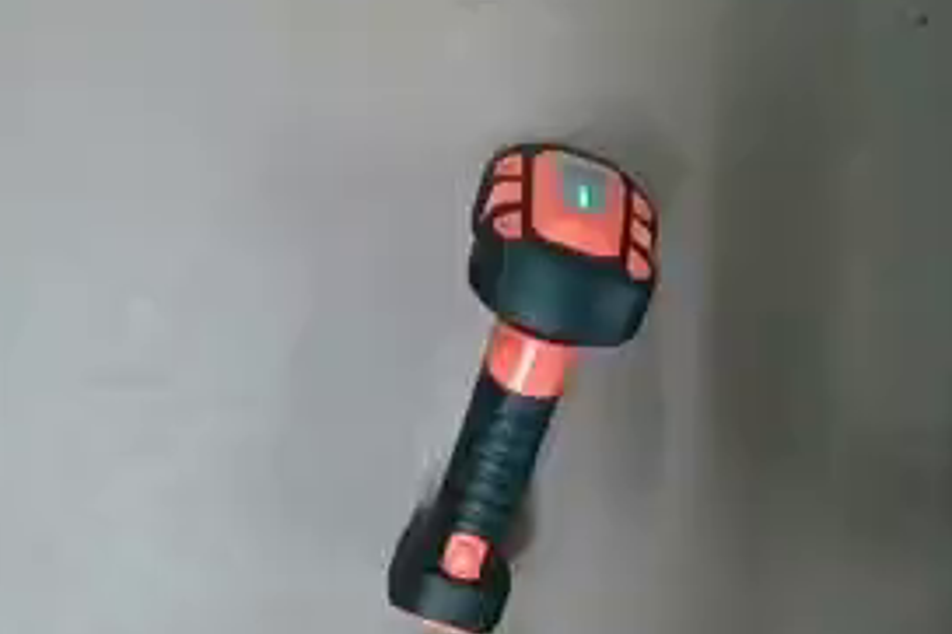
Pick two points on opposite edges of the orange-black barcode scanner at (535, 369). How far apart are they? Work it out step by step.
Actual size ~ 19.6 cm
Endpoints: (474, 633), (585, 155)
Apparent size = sqrt((585 - 474)**2 + (633 - 155)**2) = 491 px
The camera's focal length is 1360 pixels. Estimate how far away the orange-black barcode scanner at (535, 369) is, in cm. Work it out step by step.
Depth = focal length * actual size / apparent size = 1360 * 19.6 / 491 = 54.3 cm
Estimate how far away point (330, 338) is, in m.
0.592
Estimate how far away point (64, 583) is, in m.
0.623
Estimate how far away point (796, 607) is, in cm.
60.5
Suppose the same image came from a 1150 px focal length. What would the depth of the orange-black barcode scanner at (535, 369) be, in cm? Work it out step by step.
Depth = focal length * actual size / apparent size = 1150 * 19.6 / 491 = 45.9 cm
